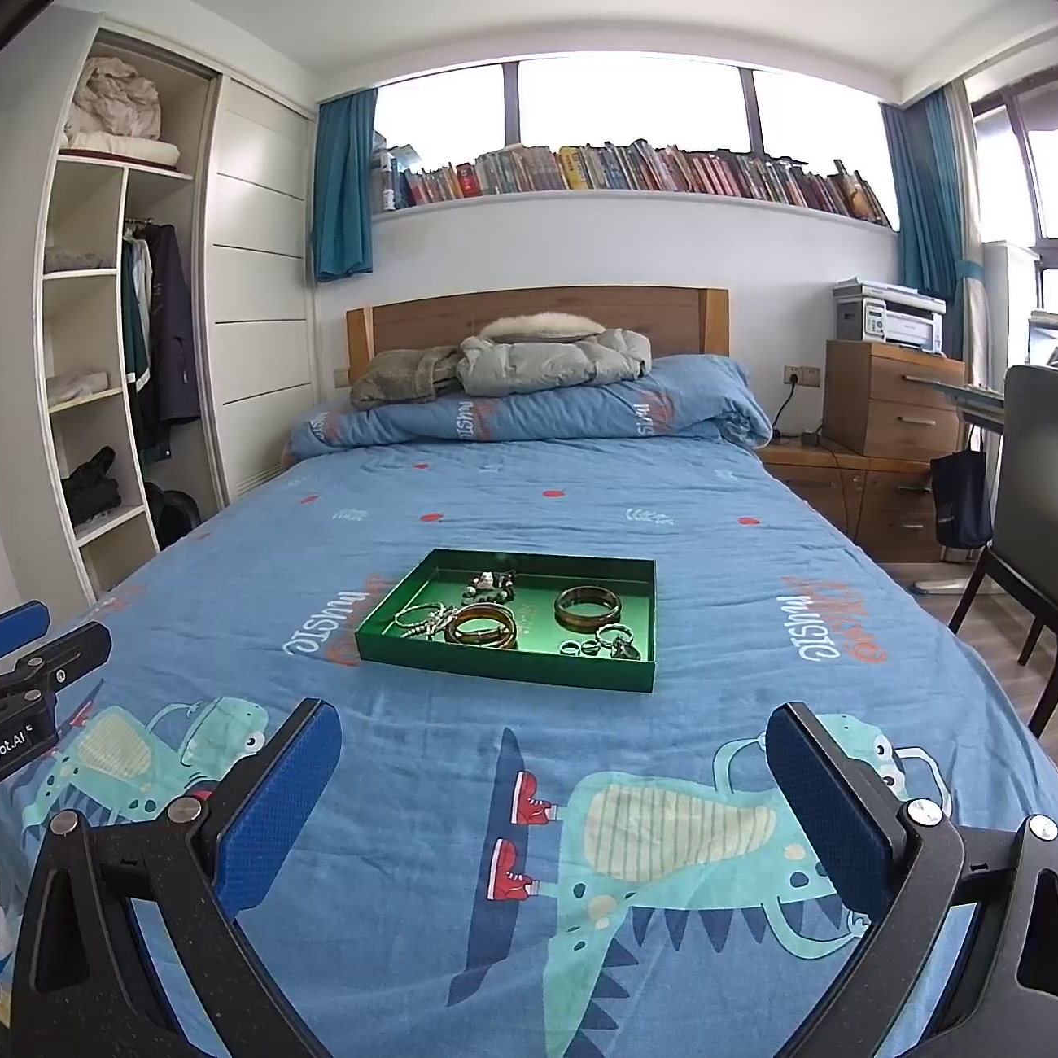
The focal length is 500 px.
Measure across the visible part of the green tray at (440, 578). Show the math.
Physical size ≈ 31.2 cm
Edges: (375, 609), (654, 626)
Apparent size = √((654 − 375)² + (626 − 609)²) = 280 px
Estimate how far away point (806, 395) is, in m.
1.88
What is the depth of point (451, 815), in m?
0.32
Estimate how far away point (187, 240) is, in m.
1.11
